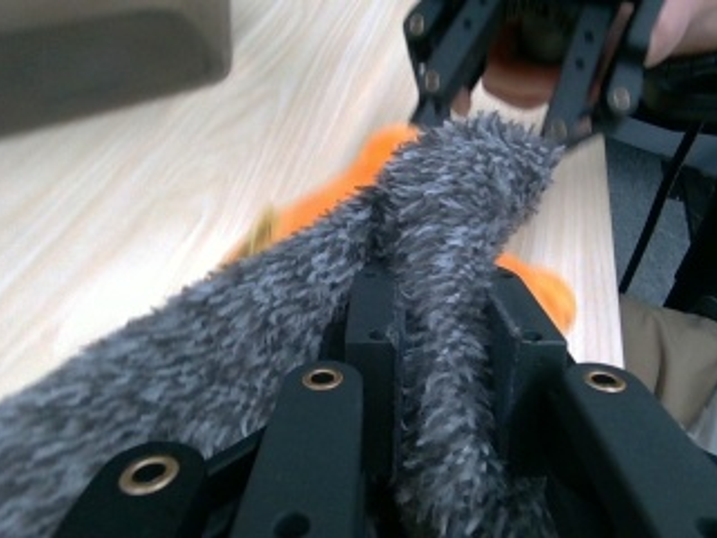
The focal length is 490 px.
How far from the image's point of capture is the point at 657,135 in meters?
1.342

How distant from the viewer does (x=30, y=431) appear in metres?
0.076

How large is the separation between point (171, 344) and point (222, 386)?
0.038 ft

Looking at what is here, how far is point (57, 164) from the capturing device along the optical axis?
0.939 ft

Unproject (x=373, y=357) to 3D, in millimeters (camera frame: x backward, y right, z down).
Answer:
(-76, 2, 14)

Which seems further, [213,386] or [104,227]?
[104,227]

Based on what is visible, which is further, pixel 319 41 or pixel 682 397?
pixel 319 41

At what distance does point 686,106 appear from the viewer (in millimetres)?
306

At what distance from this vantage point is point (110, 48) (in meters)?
0.286

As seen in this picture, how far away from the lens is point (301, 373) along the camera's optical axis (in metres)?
0.073

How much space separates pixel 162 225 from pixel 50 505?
0.209m

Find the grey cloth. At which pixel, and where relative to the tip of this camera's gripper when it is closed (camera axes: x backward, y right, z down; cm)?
(453, 211), offset (1.1, 0.3, -2.0)

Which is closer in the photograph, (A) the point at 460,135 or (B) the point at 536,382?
(B) the point at 536,382

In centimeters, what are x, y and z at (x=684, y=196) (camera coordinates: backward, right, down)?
(-132.4, 93.3, -20.8)

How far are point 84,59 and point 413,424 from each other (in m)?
0.298

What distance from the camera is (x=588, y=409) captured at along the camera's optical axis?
6.3cm

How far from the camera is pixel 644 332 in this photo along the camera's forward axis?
348 millimetres

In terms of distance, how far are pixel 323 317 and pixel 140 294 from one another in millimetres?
171
